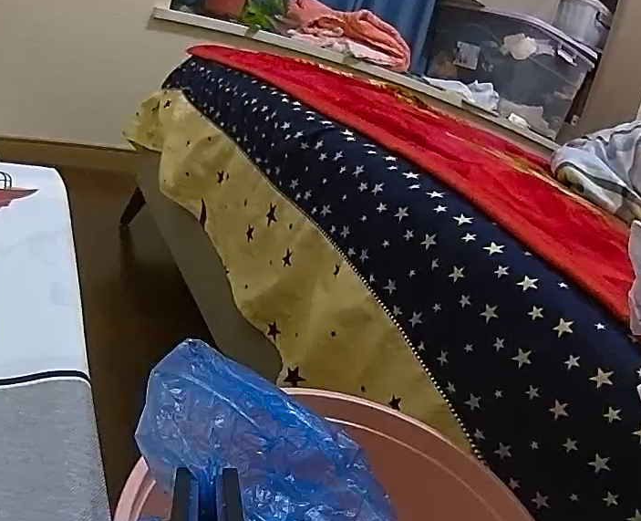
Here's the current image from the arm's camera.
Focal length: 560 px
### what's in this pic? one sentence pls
A gripper holds a blue plastic bag over a round pink container, next to what looks like a bed or couch covered in star-patterned and red fabric.

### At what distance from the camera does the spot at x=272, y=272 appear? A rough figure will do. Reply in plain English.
Around 0.58m.

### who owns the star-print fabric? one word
Unknown

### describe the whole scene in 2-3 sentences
It's an indoor room with a bed or couch draped in navy and gold star-print fabric and a red cloth, set below a ledge holding a folded pink cloth, a plant and a clear plastic storage box. In the foreground, dark gripper fingers hold a crumpled blue plastic bag at a round pink container. A white and grey surface is on the left, over a dark brown floor.

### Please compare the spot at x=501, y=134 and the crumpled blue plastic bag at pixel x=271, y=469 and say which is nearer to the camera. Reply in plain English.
The crumpled blue plastic bag at pixel x=271, y=469 is nearer the lens.

